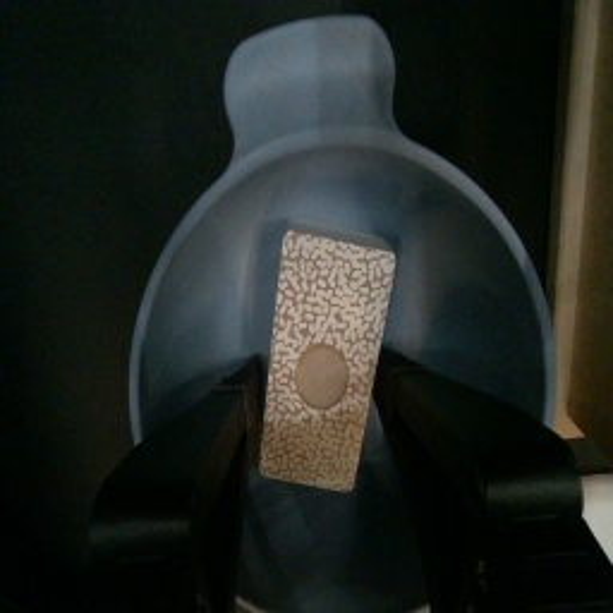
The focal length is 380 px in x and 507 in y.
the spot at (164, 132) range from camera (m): 0.147
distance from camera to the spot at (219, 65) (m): 0.139
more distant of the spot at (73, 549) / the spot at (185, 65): spot at (73, 549)
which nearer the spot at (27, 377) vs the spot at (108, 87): spot at (108, 87)
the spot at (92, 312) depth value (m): 0.168
